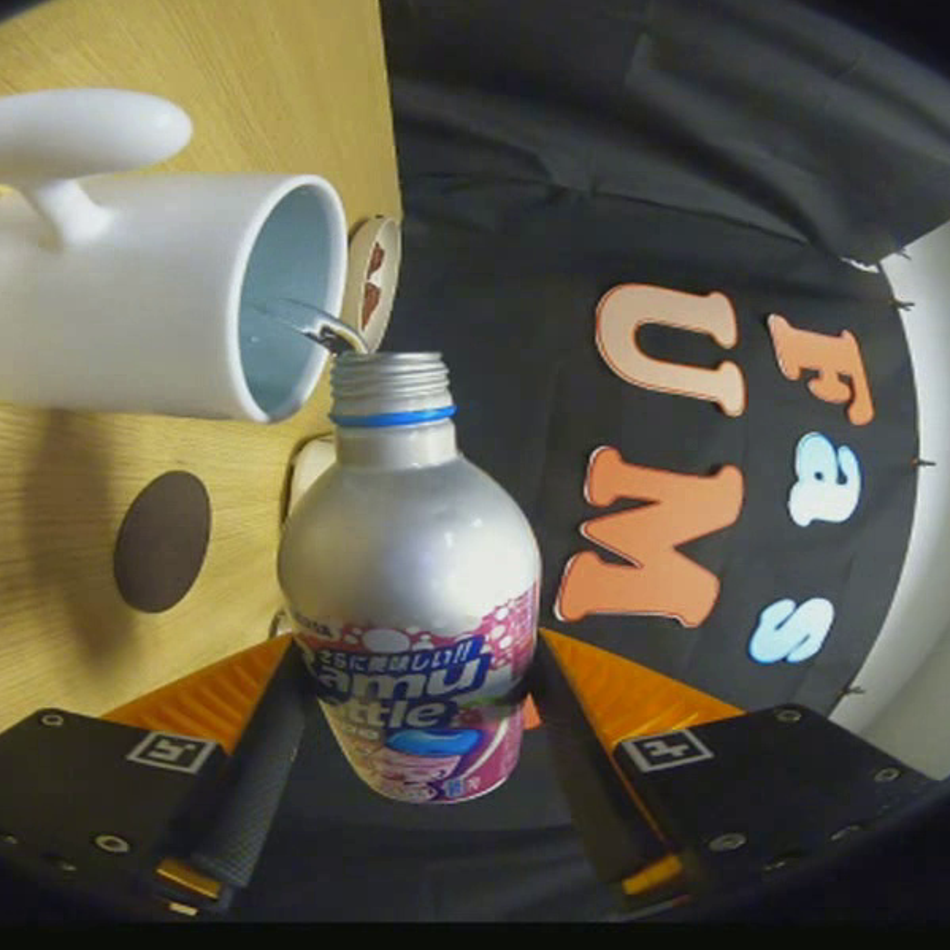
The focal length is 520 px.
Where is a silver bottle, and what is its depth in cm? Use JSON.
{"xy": [408, 533], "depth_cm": 10.5}
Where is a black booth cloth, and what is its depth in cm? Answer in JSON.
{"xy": [647, 183], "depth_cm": 74.0}
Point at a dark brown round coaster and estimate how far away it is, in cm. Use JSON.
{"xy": [162, 541], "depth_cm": 27.9}
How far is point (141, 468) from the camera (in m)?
0.245
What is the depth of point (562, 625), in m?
0.782
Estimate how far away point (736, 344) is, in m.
0.775
